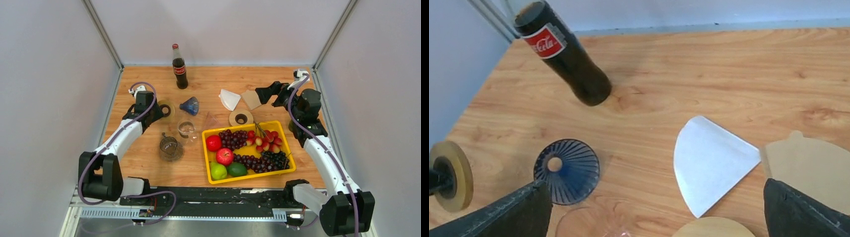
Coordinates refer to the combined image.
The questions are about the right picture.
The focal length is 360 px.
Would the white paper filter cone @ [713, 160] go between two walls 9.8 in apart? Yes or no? yes
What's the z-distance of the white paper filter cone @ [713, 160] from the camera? 18.3 in
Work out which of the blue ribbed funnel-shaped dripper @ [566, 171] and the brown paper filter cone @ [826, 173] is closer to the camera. the brown paper filter cone
